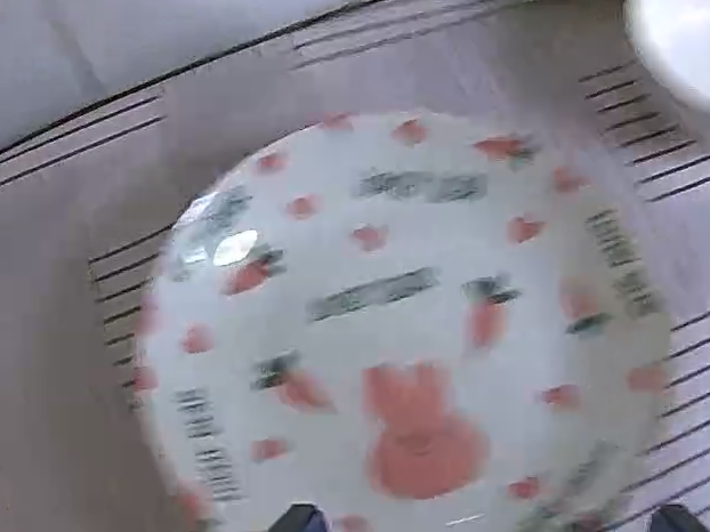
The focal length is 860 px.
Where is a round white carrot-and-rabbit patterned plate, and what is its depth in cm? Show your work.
Position in the image: (402, 351)
Endpoints: (134, 359), (669, 359)
Size in pixels = 669 - 134 = 535 px
Physical size ≈ 20.6 cm
Distance = focal length · physical size / size in pixels = 860 · 20.6 / 535 = 33.1 cm
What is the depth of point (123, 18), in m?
0.381
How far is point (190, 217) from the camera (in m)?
0.335
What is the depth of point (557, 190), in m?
0.351
